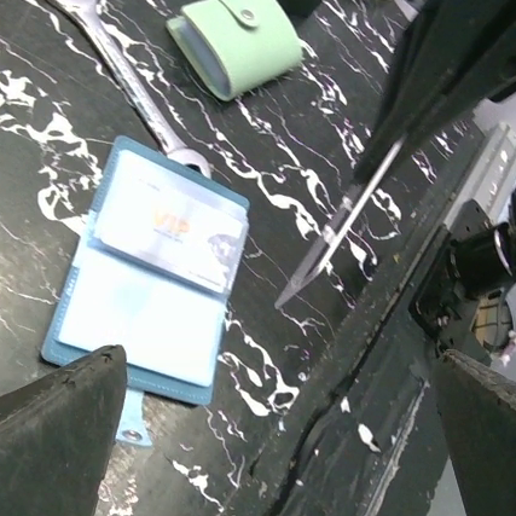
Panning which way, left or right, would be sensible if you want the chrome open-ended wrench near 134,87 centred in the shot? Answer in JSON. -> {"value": "left"}
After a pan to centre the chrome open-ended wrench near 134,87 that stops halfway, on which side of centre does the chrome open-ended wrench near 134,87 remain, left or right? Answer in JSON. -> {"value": "left"}
